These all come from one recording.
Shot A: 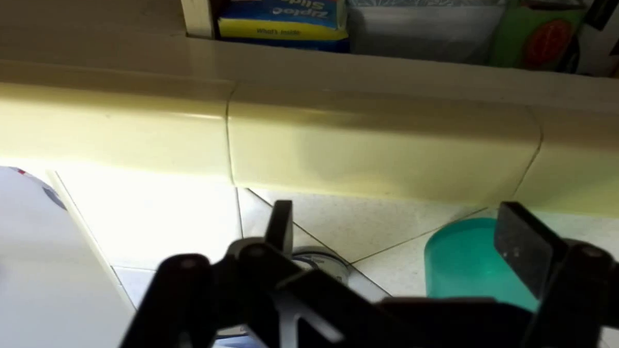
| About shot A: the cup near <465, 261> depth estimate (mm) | 216 |
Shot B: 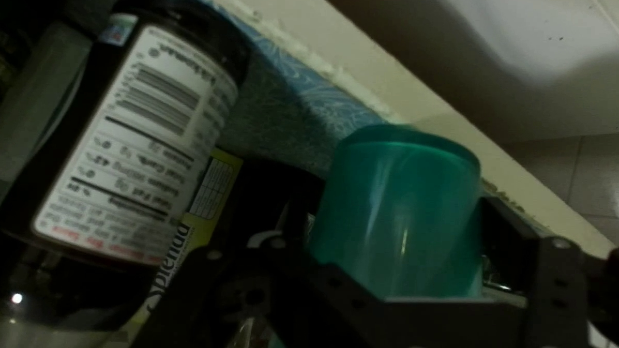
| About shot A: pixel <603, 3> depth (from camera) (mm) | 276 |
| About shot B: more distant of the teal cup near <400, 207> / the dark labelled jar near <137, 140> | teal cup |
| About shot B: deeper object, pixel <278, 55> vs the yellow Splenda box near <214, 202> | yellow Splenda box near <214, 202> |
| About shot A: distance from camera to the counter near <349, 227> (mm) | 245 |
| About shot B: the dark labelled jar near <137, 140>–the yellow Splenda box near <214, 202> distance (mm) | 233 |
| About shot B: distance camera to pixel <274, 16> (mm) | 117 |
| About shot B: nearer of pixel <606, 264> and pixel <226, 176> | pixel <606, 264> |
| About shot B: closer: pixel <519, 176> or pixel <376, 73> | pixel <376, 73> |
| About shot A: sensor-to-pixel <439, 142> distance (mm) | 184 |
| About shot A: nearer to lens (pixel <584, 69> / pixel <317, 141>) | pixel <317, 141> |
